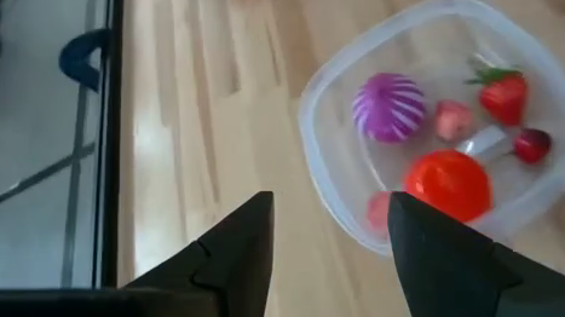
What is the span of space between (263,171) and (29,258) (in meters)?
2.14

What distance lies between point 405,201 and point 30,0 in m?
4.06

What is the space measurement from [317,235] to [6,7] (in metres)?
4.29

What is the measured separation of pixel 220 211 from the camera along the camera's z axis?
0.38m

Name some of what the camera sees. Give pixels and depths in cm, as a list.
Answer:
- red tomato (447, 185): 24.4 cm
- strawberry (503, 94): 25.6 cm

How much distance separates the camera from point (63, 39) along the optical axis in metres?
2.74

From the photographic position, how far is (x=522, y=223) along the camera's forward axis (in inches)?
9.82

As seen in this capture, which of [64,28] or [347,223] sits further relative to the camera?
[64,28]

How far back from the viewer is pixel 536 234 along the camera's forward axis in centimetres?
24.4

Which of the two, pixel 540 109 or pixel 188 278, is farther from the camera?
pixel 540 109

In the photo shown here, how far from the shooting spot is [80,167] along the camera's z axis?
6.891ft

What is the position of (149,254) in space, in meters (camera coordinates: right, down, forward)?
(-0.135, 0.098, 0.410)

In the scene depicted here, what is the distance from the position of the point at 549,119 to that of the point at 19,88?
10.745 feet

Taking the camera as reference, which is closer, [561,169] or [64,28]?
[561,169]

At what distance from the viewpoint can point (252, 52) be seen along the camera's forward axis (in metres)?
0.44

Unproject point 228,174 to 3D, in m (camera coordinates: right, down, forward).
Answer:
(-0.053, 0.016, 0.394)

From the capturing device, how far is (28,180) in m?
2.33

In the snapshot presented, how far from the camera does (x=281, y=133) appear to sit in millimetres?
377
